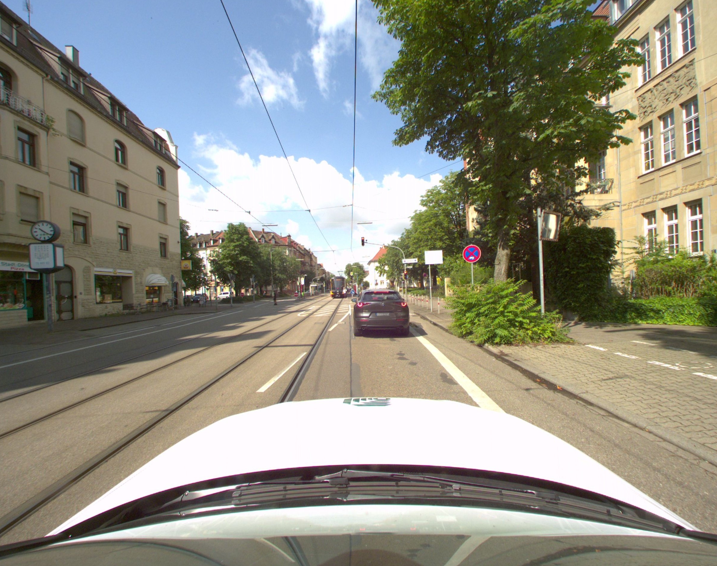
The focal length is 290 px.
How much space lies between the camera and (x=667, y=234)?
12.6 m

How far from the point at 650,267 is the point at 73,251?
1237 inches

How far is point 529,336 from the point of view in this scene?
7.20 metres

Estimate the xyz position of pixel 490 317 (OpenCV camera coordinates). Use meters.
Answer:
(3.50, 0.90, 7.62)

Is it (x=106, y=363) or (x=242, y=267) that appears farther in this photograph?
(x=242, y=267)

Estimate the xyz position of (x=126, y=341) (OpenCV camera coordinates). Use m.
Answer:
(-8.59, 2.14, 10.84)

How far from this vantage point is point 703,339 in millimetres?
6257

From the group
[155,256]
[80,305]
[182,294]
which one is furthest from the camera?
[182,294]

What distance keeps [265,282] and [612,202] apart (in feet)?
211

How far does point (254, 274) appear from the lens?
50.2 m

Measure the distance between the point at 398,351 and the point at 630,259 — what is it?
14685mm

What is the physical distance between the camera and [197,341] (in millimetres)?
9615

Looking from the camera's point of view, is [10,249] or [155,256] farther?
[155,256]

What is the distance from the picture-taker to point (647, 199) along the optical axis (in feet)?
43.5

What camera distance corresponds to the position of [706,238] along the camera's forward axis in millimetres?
11088

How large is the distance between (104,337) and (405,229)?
48932mm

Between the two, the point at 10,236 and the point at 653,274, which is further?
the point at 10,236

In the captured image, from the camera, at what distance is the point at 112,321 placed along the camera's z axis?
1887cm

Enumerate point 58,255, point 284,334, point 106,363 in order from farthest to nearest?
point 58,255
point 284,334
point 106,363

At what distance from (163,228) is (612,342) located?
34.5 meters

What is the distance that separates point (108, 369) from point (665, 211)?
930 inches

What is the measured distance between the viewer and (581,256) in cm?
942

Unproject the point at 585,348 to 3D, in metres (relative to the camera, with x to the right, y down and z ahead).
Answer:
(4.94, 1.42, 6.23)
